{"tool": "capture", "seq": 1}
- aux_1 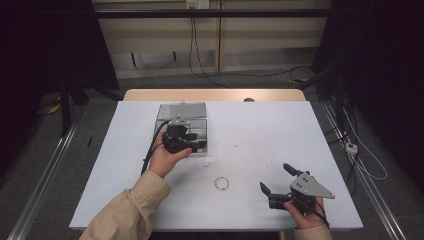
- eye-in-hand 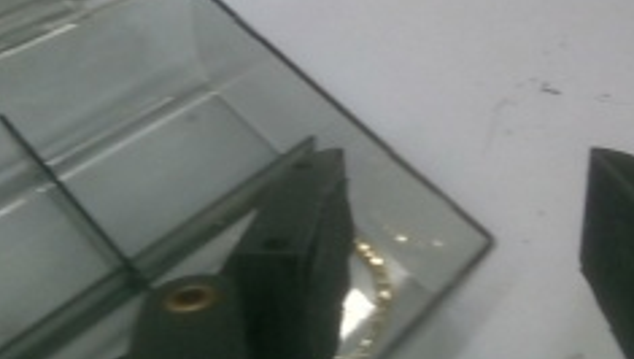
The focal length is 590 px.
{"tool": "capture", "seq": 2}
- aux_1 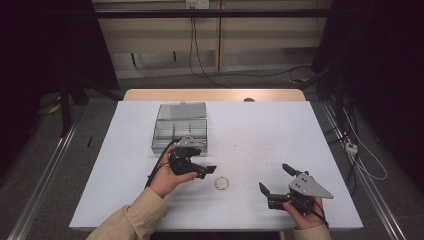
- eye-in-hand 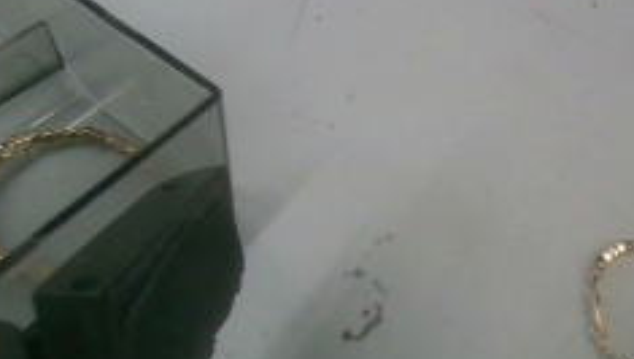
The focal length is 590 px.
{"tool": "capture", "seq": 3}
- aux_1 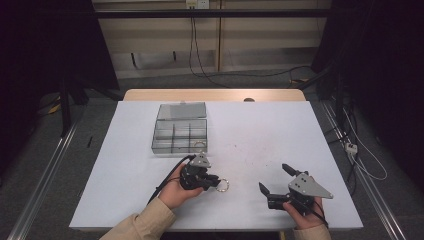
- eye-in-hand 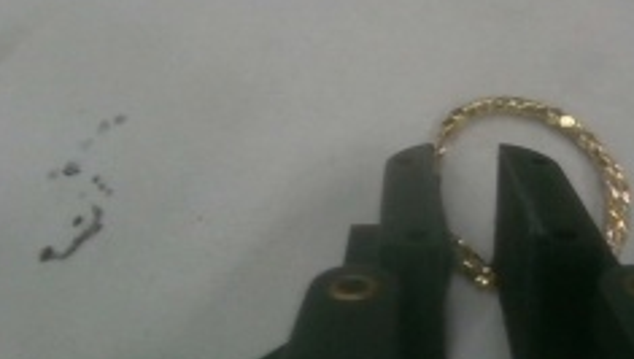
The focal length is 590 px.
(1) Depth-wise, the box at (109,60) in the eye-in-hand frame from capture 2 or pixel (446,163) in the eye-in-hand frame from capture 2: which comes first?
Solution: The box at (109,60) in the eye-in-hand frame from capture 2
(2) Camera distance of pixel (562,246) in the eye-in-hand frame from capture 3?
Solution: About 71 mm
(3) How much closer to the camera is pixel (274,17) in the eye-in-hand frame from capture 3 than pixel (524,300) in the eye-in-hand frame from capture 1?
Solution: 40 mm
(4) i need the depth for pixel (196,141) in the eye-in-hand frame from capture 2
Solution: About 124 mm
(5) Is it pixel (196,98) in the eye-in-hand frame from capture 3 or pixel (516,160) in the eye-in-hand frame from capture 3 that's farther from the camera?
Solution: Pixel (196,98) in the eye-in-hand frame from capture 3
